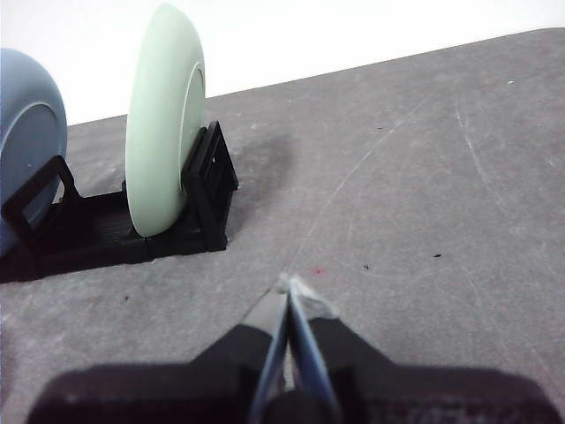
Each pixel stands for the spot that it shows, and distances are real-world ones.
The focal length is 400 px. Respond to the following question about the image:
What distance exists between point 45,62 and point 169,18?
0.59 m

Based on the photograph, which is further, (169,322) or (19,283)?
(19,283)

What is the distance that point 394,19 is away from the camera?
69.4 cm

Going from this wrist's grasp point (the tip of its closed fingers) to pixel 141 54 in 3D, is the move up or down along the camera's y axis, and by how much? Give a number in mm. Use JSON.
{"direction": "up", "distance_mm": 130}

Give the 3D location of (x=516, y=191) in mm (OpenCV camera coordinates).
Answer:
(193, -17, 341)

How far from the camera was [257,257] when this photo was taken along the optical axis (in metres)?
0.34

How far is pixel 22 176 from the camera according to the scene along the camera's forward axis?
36.7 cm

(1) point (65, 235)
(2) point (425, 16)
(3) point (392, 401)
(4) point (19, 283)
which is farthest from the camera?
(2) point (425, 16)

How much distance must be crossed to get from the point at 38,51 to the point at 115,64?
138mm

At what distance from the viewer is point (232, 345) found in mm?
86

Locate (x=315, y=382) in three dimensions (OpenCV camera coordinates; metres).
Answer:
(0.005, 0.036, 0.084)

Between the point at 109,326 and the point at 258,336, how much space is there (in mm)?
261

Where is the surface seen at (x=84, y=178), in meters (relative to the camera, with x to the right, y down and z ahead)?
(-0.287, -0.045, 0.558)

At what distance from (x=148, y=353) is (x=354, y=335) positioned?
0.23 metres

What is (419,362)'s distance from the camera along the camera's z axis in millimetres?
232

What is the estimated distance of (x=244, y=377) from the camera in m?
0.06

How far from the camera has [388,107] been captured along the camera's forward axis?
549 millimetres

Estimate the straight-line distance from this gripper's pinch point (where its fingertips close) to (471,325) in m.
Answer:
0.16

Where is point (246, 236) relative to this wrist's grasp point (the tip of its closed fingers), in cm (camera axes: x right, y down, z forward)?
(-4.0, -0.2, 23.6)

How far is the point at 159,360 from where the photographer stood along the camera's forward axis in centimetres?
27.0

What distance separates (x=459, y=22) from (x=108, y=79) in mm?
642

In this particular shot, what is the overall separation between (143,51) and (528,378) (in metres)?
0.30

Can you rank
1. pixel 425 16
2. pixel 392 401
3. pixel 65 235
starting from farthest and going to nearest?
pixel 425 16 > pixel 65 235 > pixel 392 401

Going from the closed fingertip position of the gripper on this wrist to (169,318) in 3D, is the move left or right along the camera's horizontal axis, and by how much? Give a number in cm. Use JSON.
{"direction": "left", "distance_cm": 9.0}

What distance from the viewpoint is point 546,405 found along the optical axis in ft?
0.18

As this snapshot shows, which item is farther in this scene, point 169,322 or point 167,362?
point 169,322
